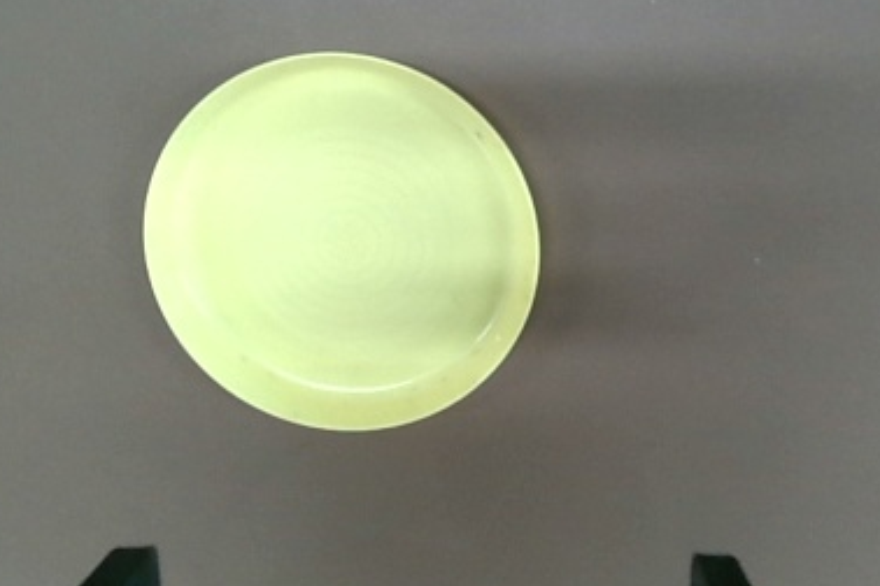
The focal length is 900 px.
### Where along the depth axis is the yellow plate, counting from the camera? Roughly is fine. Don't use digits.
forty-three centimetres

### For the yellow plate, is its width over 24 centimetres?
no

